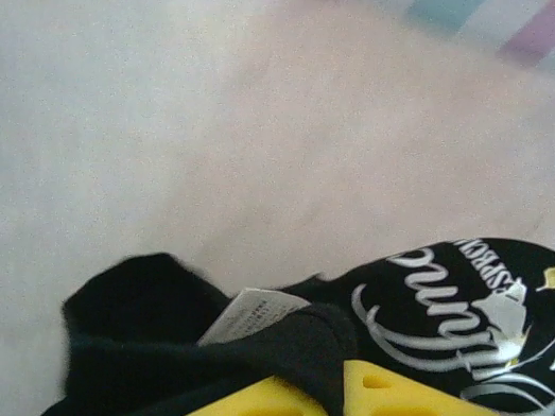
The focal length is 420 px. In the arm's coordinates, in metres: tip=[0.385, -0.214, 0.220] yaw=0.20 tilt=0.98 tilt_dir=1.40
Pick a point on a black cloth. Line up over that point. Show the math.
Black cloth: at (411, 312)
Spot straight below the gripper: (182, 406)
Error right in the image ≈ 0.063 m
Error up in the image ≈ 0.033 m
Image right, in the arm's axes = (cos(yaw), sin(yaw)) = (cos(0.20), sin(0.20)) = (0.980, 0.199)
Image up, in the arm's axes = (-sin(yaw), cos(yaw)) = (-0.199, 0.980)
Move = error right × image right + error up × image up = 0.063 × (0.980, 0.199) + 0.033 × (-0.199, 0.980) = (0.055, 0.045) m
New position = tip + move = (0.385, -0.214) + (0.055, 0.045) = (0.440, -0.169) m
Length of the move = √(0.055² + 0.045²) = 0.071 m
Lined up before moving (within 0.02 m)? 0.071 ≥ 0.02, so no
